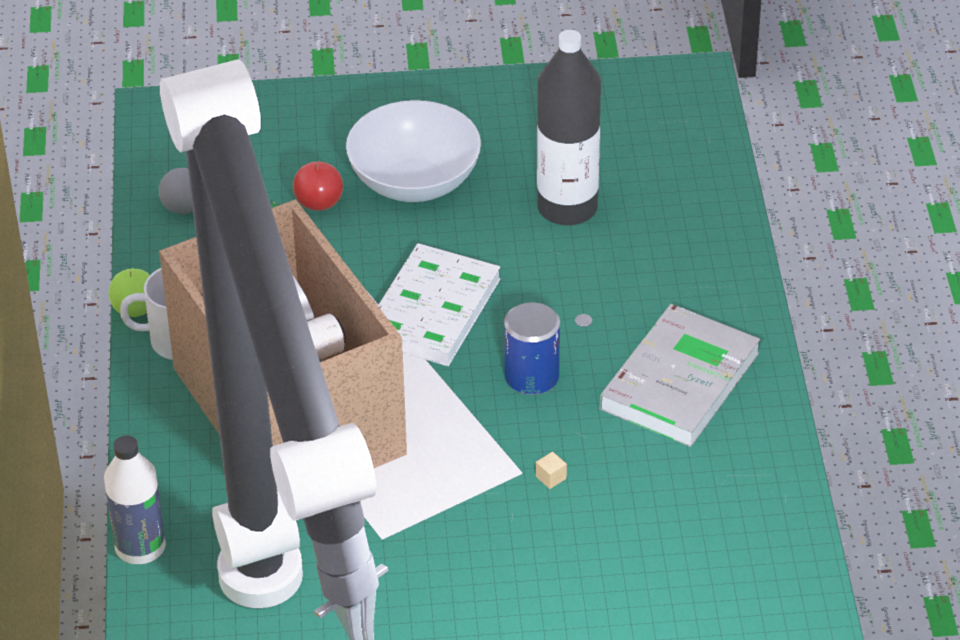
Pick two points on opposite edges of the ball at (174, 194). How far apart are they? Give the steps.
Physical size ~ 6.1 cm
Edges: (172, 170), (177, 213)
Size in the image = sqrt((177 - 172)**2 + (213 - 170)**2) = 43 px
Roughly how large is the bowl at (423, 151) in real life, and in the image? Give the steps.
Physical size ~ 19.2 cm
Edges: (347, 151), (479, 151)
Size in the image = 479 - 347 = 132 px
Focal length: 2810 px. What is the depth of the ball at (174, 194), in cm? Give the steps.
Distance = focal length * physical size / size in the image = 2810 * 6.1 / 43 = 398.6 cm
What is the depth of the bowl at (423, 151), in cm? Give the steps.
Distance = focal length * physical size / size in the image = 2810 * 19.2 / 132 = 408.7 cm
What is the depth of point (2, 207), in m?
4.26
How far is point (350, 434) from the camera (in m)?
2.90
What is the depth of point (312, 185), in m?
4.02
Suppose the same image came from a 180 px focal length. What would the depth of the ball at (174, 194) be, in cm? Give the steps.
Distance = focal length * physical size / size in the image = 180 * 6.1 / 43 = 25.5 cm
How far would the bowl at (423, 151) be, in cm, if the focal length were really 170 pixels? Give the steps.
Distance = focal length * physical size / size in the image = 170 * 19.2 / 132 = 24.7 cm
